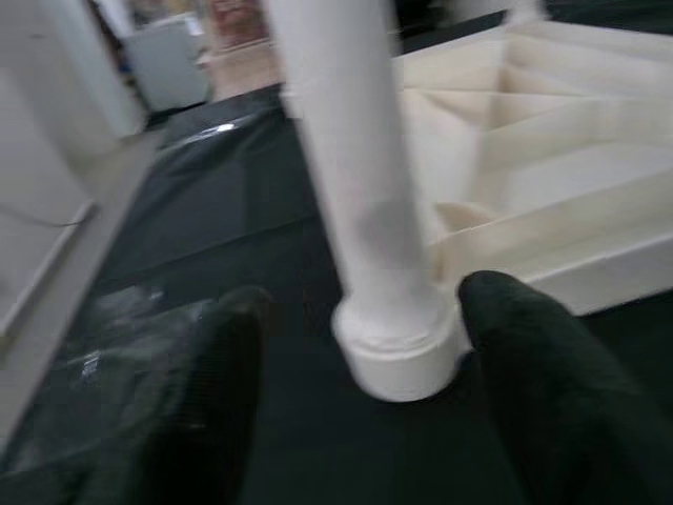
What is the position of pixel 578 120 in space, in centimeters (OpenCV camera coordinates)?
(18.9, -10.6, 34.4)

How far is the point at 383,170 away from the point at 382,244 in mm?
29

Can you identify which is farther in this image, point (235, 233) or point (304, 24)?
point (235, 233)

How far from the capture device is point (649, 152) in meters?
0.301

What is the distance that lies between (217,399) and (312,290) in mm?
206

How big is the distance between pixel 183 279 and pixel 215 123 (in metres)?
0.392

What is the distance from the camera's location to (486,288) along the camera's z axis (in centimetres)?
8.9

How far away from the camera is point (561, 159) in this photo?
1.045ft

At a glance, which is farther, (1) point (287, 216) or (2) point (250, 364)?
(1) point (287, 216)

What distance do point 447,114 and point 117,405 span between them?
35.1cm

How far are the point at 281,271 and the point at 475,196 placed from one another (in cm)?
14.4

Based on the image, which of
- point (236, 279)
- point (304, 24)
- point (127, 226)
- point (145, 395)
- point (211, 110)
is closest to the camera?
point (145, 395)

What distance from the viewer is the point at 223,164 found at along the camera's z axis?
49.7 centimetres

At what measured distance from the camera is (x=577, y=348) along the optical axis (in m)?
0.067

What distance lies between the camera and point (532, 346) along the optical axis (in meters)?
0.070

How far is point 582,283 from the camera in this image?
21.2 cm

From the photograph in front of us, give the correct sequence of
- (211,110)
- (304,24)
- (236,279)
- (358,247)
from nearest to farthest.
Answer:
(304,24) → (358,247) → (236,279) → (211,110)

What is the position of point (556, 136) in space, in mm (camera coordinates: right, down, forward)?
(168, -91, 337)

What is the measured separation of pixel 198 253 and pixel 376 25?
0.872ft

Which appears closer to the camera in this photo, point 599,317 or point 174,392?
point 174,392

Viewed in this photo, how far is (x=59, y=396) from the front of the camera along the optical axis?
0.833 feet

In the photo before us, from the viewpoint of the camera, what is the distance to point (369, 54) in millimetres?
131

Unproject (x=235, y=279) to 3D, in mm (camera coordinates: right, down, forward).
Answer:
(-75, 18, 309)
